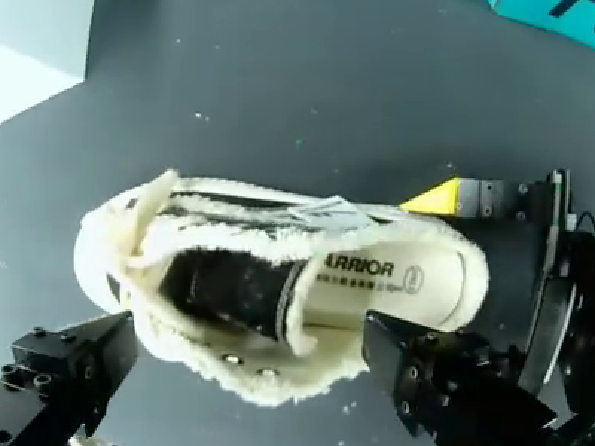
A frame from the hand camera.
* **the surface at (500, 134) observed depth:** 0.190 m
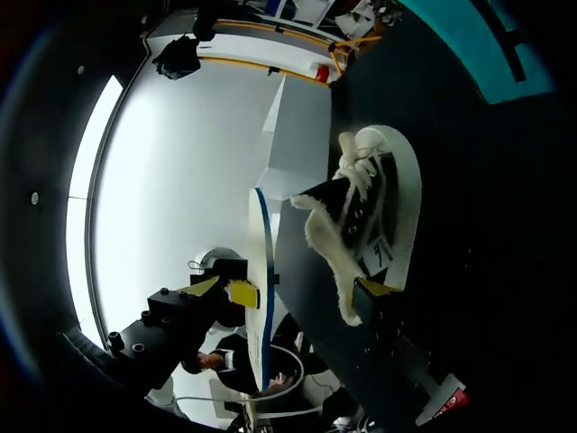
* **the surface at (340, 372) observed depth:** 0.239 m
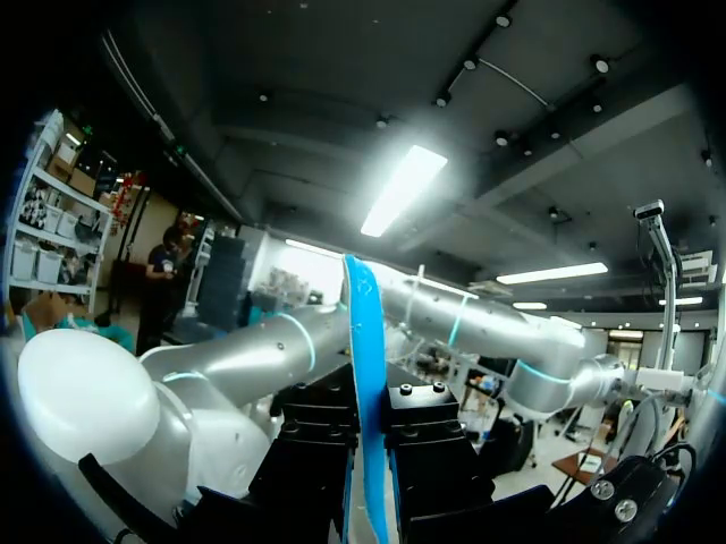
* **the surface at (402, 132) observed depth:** 2.377 m
